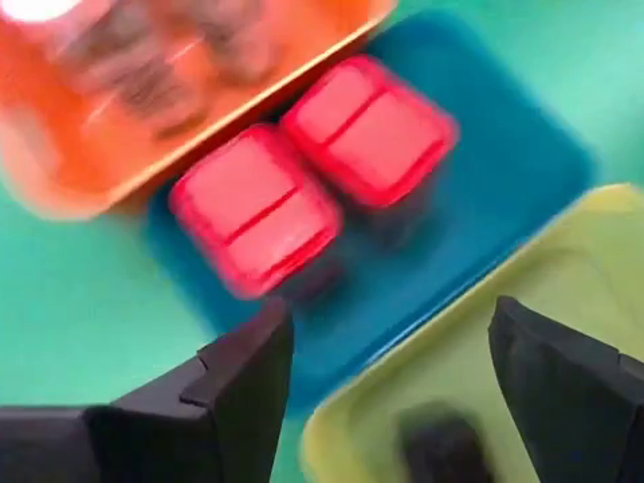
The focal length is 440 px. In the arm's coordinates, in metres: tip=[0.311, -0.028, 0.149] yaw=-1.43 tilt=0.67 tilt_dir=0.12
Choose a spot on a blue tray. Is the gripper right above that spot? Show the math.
Blue tray: pixel (507, 161)
Spot straight below the gripper: (364, 360)
Gap right in the image ≈ 0.087 m
Gap up in the image ≈ 0.114 m
Image right, in the arm's axes = (cos(yaw), sin(yaw)) = (cos(-1.43), sin(-1.43)) = (0.140, -0.990)
Image up, in the arm's axes = (-sin(yaw), cos(yaw)) = (0.990, 0.140)
Move = gap right * image right + gap up * image up = 0.087 * (0.140, -0.990) + 0.114 * (0.990, 0.140) = (0.125, -0.070) m
New position = tip + move = (0.311, -0.028) + (0.125, -0.070) = (0.436, -0.098) m
Distance to move = sqrt(0.125^2 + (-0.070)^2) = 0.143 m
Lined up (within 0.02 m)? 0.143 >= 0.02, so no
